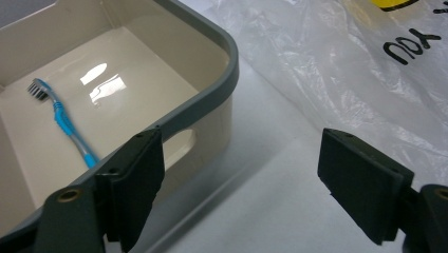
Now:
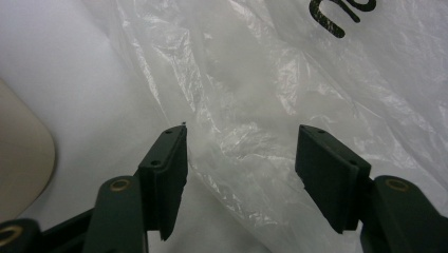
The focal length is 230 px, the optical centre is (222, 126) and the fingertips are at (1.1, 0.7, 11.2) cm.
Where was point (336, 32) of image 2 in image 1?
[402, 61]
